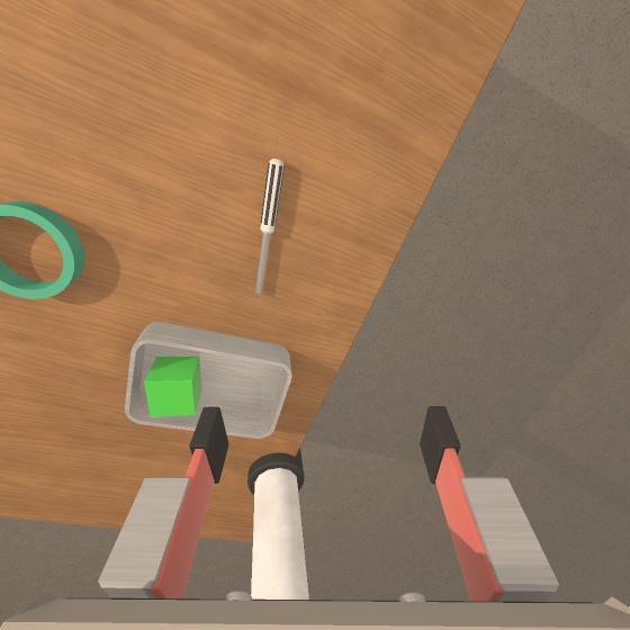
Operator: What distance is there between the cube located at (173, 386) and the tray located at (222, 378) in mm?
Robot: 76 mm
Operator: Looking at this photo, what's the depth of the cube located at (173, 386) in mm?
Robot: 396 mm
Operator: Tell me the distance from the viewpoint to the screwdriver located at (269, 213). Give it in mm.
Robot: 365 mm
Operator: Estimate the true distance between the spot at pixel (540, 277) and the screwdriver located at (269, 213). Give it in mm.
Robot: 1578 mm
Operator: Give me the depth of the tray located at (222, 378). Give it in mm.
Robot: 462 mm
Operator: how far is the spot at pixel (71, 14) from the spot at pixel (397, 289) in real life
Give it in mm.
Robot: 1307 mm
